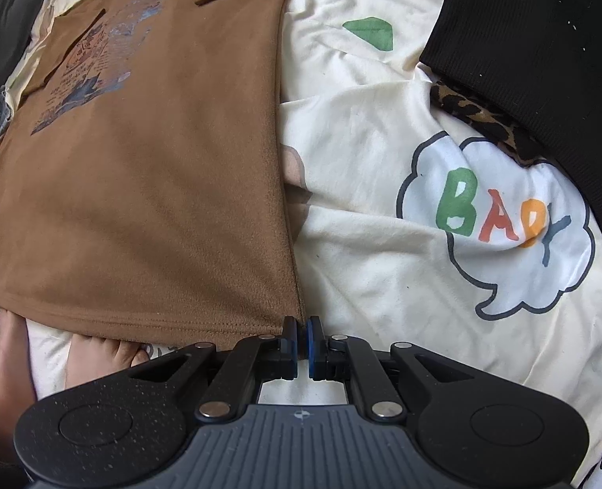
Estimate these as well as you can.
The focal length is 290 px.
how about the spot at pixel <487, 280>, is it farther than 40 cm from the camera no
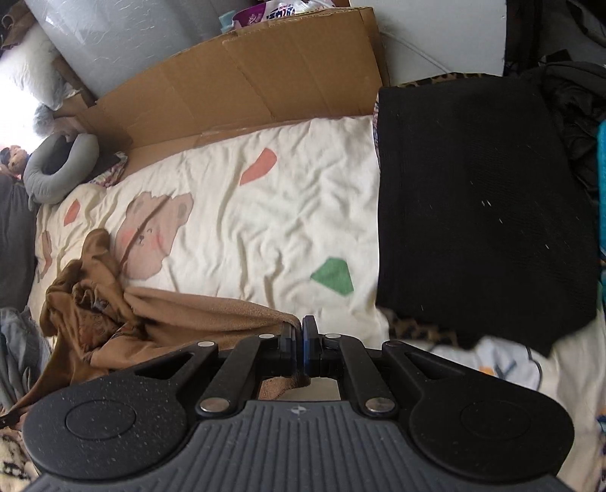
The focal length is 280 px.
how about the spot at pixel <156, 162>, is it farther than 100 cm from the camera no
